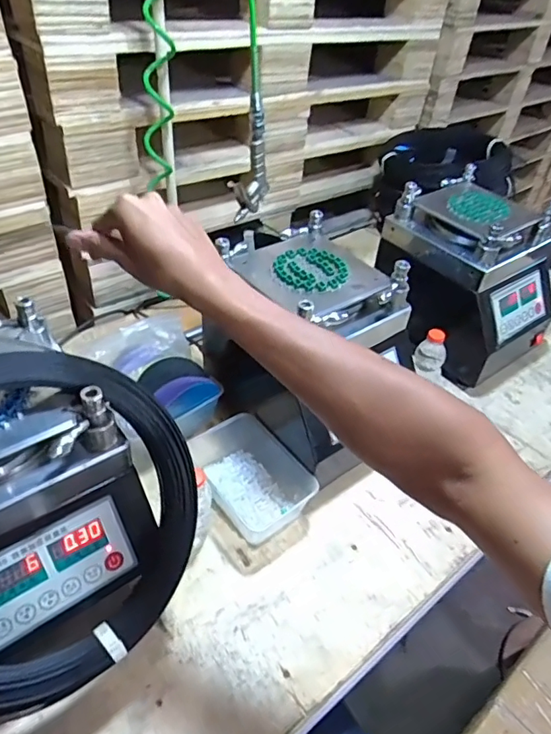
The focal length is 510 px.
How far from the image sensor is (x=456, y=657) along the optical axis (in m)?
1.335

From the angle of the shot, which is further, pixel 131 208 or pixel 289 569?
pixel 289 569

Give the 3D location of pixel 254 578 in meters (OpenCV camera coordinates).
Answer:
(-0.028, 0.273, 0.660)

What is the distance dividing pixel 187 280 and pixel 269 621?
438mm

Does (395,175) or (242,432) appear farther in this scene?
(395,175)

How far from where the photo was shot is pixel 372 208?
1395 millimetres

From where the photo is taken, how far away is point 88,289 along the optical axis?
1110 mm

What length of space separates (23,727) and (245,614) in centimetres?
25.2

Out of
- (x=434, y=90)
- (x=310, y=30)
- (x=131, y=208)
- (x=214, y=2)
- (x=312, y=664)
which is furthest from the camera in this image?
(x=434, y=90)

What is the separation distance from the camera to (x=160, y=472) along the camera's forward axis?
553mm

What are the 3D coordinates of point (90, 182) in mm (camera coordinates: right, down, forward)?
(-347, -345, 959)

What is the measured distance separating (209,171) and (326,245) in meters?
0.414

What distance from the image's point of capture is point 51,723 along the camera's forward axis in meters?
0.526

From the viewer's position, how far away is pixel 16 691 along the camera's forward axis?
1.477 feet

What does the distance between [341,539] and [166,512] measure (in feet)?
0.915

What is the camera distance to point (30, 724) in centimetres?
52.5

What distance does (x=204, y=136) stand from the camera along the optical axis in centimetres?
120.3

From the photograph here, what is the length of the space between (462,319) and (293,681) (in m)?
0.651

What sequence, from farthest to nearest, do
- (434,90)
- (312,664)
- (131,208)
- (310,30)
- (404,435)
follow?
(434,90), (310,30), (312,664), (131,208), (404,435)

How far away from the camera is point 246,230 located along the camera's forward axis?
1.298 meters

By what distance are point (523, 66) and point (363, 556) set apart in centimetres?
159.4

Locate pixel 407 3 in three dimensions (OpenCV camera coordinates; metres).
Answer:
(0.316, -0.868, 1.223)

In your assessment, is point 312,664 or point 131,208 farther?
point 312,664
